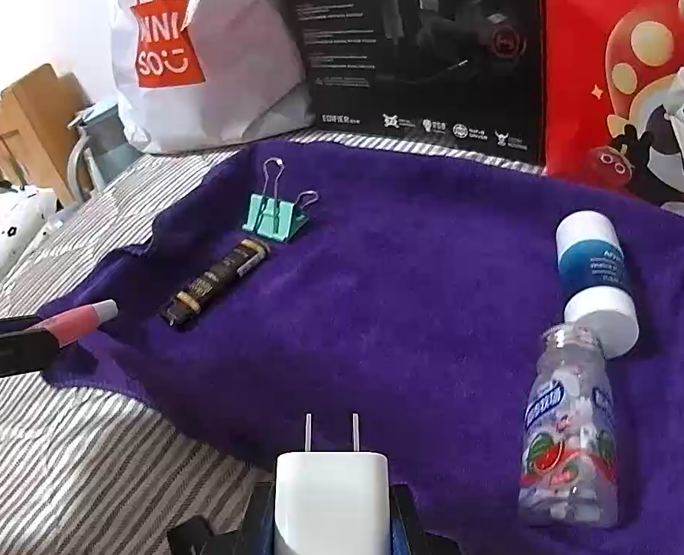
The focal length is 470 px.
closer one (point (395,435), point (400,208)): point (395,435)
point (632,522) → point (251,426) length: 15.4 cm
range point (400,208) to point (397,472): 18.1 cm
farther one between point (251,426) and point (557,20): point (557,20)
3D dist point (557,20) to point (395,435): 27.0 cm
